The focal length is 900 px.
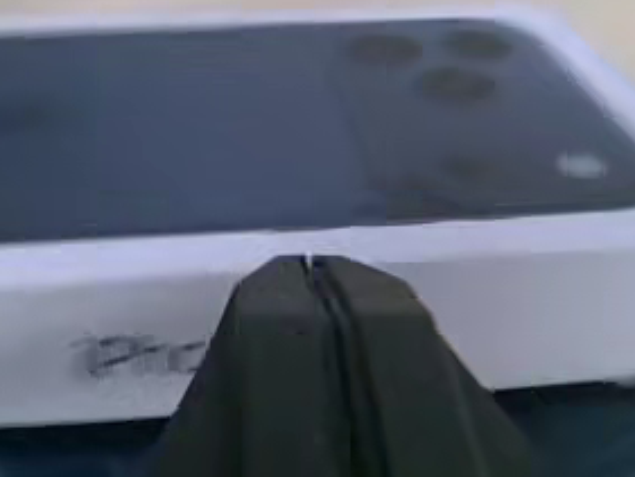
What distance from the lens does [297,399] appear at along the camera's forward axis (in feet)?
0.22

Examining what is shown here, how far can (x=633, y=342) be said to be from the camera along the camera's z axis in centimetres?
12.8

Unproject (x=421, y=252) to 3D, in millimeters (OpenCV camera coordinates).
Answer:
(13, 2, 113)

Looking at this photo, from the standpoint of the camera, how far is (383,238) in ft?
0.38

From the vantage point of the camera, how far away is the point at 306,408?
67mm

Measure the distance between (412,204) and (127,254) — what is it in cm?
4.0

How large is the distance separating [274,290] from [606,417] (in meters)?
0.07

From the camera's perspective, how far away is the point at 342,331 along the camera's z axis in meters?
0.07

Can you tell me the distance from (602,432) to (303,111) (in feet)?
0.21

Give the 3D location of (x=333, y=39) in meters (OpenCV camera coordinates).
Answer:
(0.003, -0.037, 0.164)

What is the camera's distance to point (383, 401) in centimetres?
6.7

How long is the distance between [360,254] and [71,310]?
0.117ft

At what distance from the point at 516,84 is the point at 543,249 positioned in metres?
0.05

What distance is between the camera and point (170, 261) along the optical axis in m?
0.10

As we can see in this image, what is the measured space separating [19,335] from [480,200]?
0.06 metres

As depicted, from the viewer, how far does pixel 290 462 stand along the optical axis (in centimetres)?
6.3

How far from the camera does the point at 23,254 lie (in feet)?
0.34

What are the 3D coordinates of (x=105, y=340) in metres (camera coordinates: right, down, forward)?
(-0.026, 0.012, 0.106)
